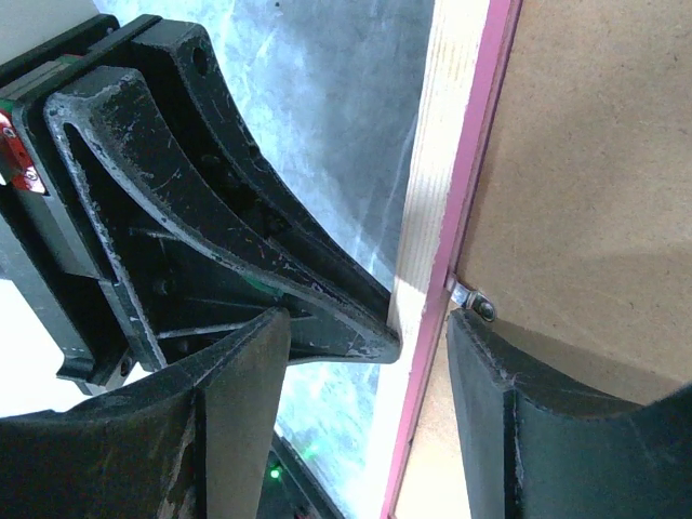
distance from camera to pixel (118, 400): 7.8 cm.
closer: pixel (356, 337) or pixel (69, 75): Pixel (69, 75).
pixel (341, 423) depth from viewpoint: 30.4 cm.
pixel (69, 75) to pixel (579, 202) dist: 11.6 cm.
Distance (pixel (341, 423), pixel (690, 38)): 27.8 cm.
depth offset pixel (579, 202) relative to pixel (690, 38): 2.8 cm.
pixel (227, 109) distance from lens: 14.4 cm.
